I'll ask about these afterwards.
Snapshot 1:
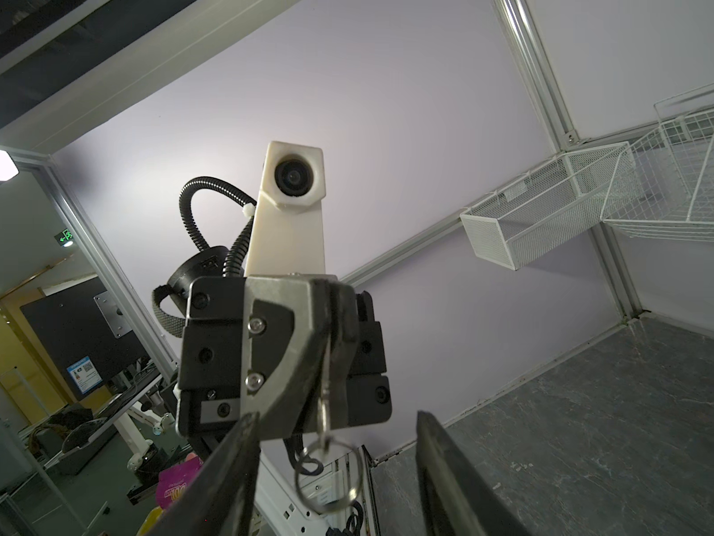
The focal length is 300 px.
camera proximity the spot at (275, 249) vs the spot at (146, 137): the spot at (275, 249)
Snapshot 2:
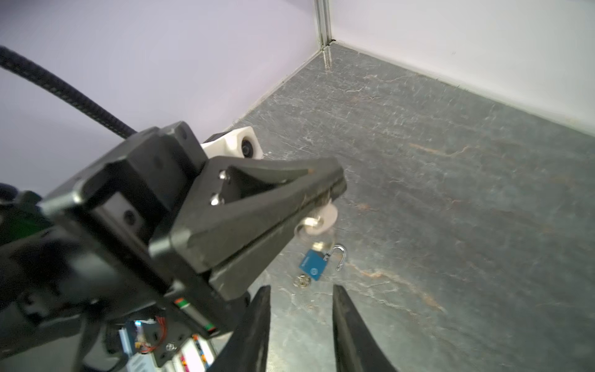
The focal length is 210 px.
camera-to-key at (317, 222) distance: 4.1 in
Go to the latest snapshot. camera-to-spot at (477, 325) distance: 11.3 in
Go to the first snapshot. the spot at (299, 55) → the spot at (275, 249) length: 24.7 in
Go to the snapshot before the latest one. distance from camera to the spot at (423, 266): 28.6 in
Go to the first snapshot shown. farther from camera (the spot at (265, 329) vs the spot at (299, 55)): the spot at (299, 55)
